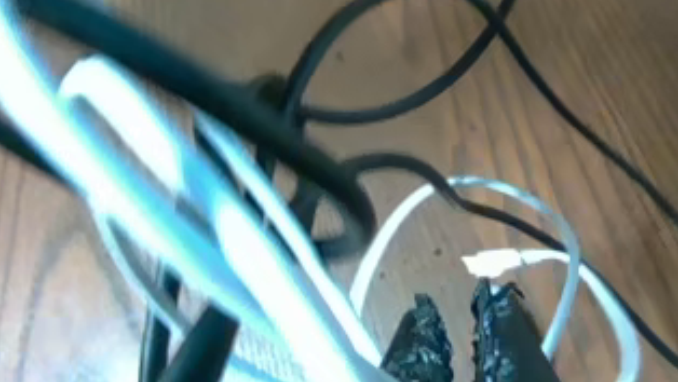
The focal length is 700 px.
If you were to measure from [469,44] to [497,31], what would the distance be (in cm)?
1.8

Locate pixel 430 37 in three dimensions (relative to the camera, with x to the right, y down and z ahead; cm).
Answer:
(5.5, -9.2, 41.1)

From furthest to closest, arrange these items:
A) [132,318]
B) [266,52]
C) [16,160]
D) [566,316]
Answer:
[16,160], [266,52], [132,318], [566,316]

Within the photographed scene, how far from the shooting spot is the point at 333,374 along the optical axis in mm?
68

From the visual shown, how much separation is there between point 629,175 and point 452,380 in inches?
11.40

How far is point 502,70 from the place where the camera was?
386 mm

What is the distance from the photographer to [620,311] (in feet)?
1.021

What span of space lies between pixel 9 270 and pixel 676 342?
1.204ft

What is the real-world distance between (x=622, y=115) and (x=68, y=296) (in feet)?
1.048

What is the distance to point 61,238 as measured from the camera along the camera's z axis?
44.0 cm

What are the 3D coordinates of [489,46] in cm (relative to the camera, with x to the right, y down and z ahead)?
(8.7, -8.4, 39.5)

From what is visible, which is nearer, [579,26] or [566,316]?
[566,316]

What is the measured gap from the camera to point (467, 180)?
36.5cm

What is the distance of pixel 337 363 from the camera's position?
6.9 centimetres

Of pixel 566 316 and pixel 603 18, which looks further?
pixel 603 18

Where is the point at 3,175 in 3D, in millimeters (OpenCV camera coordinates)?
(-209, -12, 478)

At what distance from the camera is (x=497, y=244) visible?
1.133 feet

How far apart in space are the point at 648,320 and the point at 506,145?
11.4 centimetres

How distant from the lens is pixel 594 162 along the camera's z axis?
34.4 cm

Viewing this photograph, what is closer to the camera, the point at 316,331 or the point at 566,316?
the point at 316,331

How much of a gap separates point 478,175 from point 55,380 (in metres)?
0.245

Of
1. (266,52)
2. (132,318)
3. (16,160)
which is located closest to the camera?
(132,318)

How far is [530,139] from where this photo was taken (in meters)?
0.362
